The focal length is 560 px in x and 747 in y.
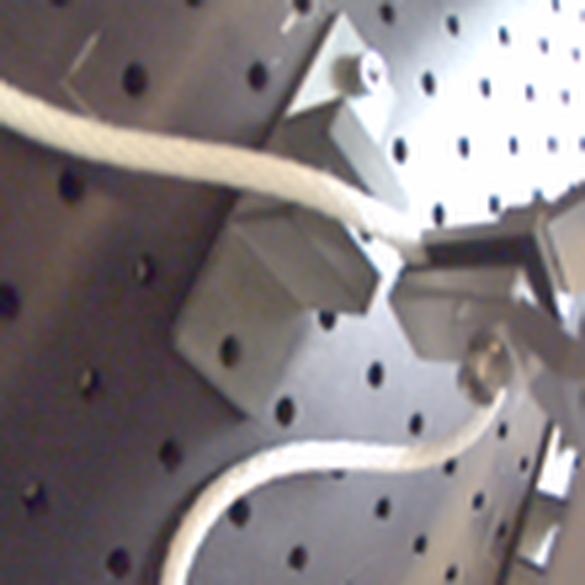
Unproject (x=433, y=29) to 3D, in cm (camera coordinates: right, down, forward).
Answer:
(5.1, -7.1, 18.8)

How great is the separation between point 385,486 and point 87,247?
11.2 centimetres

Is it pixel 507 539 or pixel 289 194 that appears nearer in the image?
pixel 289 194

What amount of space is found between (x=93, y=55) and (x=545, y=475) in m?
0.229

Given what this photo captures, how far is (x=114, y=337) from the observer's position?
5.01 inches

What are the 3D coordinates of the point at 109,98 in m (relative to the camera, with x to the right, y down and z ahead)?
(-0.043, -0.034, 0.124)

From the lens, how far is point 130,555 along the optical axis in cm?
13.1

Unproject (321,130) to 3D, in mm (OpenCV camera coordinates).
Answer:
(7, -28, 129)

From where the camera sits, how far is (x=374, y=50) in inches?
6.76

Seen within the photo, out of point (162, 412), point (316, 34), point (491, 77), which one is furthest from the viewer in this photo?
point (491, 77)

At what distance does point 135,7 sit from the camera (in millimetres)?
126

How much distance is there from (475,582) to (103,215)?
185 mm

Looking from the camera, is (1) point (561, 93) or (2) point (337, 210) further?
(1) point (561, 93)

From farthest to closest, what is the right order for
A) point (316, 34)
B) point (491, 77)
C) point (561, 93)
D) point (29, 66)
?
point (561, 93) → point (491, 77) → point (316, 34) → point (29, 66)

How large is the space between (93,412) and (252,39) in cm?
8.4

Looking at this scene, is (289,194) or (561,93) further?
(561,93)

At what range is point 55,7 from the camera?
0.115 metres

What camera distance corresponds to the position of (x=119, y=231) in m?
0.127

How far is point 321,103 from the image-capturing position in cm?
13.5

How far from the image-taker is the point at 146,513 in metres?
0.133

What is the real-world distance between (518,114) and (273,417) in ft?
0.486

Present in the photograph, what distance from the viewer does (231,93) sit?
0.143 meters

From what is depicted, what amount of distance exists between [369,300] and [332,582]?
0.077m
